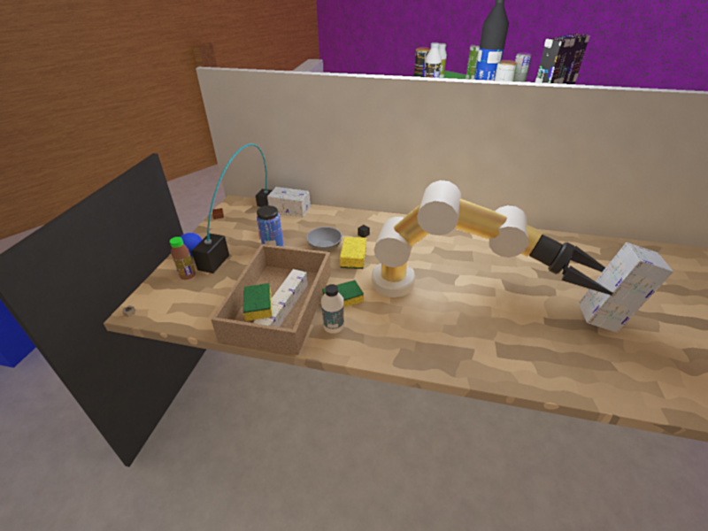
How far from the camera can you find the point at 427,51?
161.7 centimetres

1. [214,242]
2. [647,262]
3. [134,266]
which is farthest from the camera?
[134,266]

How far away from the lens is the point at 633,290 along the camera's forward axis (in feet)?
2.918

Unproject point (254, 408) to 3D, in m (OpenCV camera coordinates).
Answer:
(-0.437, 0.628, 1.788)

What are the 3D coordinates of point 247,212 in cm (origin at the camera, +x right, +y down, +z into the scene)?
(-37.5, -18.5, 142.9)

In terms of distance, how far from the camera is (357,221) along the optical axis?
137.8cm

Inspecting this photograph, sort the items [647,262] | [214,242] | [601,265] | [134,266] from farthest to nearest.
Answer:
[134,266], [214,242], [601,265], [647,262]

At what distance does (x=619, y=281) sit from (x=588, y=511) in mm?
1044

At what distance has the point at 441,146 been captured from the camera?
1.238 meters

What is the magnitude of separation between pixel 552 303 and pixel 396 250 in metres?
0.439

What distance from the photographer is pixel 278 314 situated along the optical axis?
97.6cm

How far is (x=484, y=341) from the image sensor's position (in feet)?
3.151

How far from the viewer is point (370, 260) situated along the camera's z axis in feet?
3.963

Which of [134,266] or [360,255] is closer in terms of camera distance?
[360,255]

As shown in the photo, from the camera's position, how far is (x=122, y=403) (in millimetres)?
1504

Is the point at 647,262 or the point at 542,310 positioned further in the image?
the point at 542,310

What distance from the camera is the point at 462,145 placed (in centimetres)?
122.2

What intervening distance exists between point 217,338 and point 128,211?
733 mm

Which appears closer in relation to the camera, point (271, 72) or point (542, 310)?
point (542, 310)

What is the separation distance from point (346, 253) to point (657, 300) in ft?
2.724

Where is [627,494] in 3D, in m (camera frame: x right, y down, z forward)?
(1.004, 0.842, 1.497)

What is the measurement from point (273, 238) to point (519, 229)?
66.8 centimetres

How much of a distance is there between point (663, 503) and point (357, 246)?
4.801ft
